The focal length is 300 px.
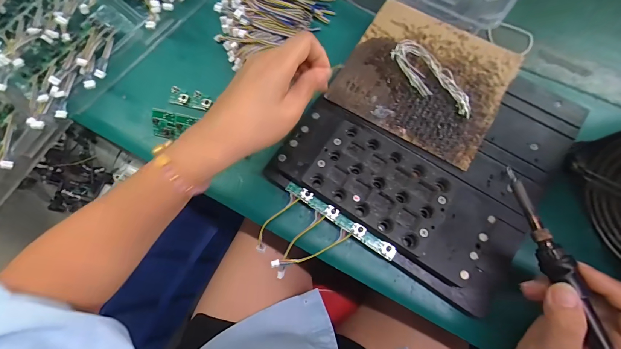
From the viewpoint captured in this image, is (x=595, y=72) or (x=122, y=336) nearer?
(x=122, y=336)

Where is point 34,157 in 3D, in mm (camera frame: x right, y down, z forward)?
(-333, -21, 363)

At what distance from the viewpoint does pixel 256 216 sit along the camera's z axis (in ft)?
1.09

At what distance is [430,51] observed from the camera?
324mm

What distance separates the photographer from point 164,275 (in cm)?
71.0

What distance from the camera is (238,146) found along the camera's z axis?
232 millimetres

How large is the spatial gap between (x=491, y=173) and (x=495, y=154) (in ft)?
0.07

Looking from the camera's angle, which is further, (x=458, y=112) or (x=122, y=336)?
(x=458, y=112)

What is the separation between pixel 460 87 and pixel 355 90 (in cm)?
10.7

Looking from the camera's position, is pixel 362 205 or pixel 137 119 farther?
pixel 137 119

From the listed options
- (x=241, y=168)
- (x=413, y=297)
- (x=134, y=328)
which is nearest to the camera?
(x=413, y=297)

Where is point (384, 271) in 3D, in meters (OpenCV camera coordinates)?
(0.072, 0.095, 0.293)

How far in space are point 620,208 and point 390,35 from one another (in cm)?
26.6

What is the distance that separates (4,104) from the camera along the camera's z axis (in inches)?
14.36

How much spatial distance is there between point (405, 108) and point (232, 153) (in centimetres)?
18.7

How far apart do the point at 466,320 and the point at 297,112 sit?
0.781ft

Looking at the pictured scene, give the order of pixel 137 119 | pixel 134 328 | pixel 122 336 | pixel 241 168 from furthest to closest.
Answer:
pixel 134 328 > pixel 137 119 > pixel 241 168 > pixel 122 336

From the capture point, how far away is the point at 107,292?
0.894ft

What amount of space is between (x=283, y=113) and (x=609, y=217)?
0.30m

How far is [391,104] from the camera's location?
0.32 m

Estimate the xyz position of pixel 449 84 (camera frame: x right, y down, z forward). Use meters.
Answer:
(0.144, -0.094, 0.311)

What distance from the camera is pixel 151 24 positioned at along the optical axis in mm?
341

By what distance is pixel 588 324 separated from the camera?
199 millimetres
